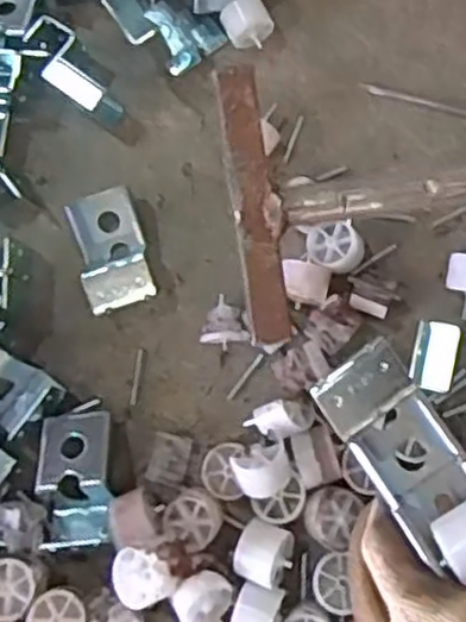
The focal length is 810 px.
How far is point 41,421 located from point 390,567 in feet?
0.886

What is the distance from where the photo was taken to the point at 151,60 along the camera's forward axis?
610 millimetres

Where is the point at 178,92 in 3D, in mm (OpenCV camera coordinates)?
(-42, -168, 608)

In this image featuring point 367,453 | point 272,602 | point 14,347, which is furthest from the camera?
point 14,347

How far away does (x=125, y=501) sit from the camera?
55.5 centimetres

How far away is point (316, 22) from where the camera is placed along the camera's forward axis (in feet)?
1.971

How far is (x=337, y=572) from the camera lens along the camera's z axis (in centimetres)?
53.2

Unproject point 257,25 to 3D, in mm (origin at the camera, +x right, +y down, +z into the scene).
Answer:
(17, -212, 577)

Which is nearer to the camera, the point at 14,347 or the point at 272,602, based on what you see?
the point at 272,602

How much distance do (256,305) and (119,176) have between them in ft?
1.077

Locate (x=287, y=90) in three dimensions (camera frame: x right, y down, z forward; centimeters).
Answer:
(4.0, -16.6, 59.2)

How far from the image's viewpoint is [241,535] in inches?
21.35

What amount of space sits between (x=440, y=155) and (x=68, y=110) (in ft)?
0.926

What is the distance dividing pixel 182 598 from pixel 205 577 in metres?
0.018

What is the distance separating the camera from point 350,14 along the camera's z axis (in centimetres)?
59.6

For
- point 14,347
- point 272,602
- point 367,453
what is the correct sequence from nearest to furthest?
point 367,453 → point 272,602 → point 14,347

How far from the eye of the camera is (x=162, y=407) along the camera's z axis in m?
0.580

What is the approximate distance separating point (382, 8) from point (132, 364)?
0.323 meters

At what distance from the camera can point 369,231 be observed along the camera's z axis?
0.558m

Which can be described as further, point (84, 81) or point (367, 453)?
point (84, 81)

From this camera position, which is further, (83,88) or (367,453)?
(83,88)

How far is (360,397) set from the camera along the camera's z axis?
1.318 feet

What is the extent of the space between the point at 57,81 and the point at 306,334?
0.251 m
